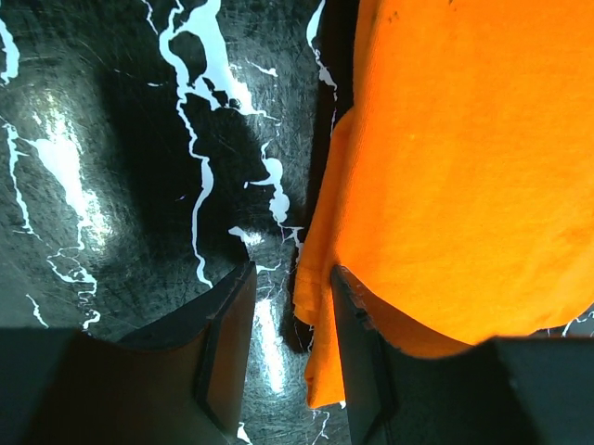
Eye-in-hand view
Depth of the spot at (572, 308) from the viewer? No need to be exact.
About 24 cm.

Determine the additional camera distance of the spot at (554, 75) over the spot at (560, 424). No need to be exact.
About 10 cm.

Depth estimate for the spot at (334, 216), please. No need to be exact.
About 14 cm.

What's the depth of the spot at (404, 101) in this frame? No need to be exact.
About 11 cm.

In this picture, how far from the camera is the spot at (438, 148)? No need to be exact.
About 13 cm.

